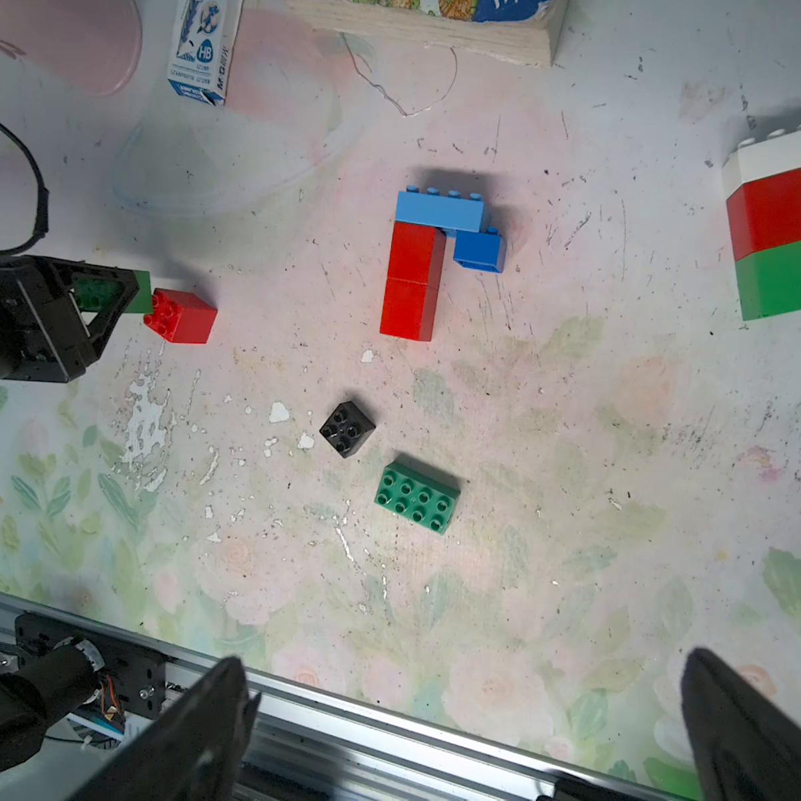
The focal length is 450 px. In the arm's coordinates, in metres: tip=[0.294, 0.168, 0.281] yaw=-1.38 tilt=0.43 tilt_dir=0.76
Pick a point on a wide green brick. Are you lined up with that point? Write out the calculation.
Wide green brick: at (779, 271)
Going straight down, the gripper lands at: (539, 445)
Gap right in the image ≈ 0.144 m
Gap up in the image ≈ 0.115 m
Image right, in the arm's axes = (cos(yaw), sin(yaw)) = (cos(-1.38), sin(-1.38)) = (0.190, -0.982)
Image up, in the arm's axes = (-sin(yaw), cos(yaw)) = (0.982, 0.190)
Move = gap right × image right + gap up × image up = 0.144 × (0.190, -0.982) + 0.115 × (0.982, 0.190) = (0.140, -0.120) m
Goal = tip + move = (0.294, 0.168) + (0.140, -0.120) = (0.434, 0.048) m
Length of the move = √(0.140² + (-0.120)²) = 0.184 m
Lined up (within 0.02 m)? 0.184 ≥ 0.02, so no
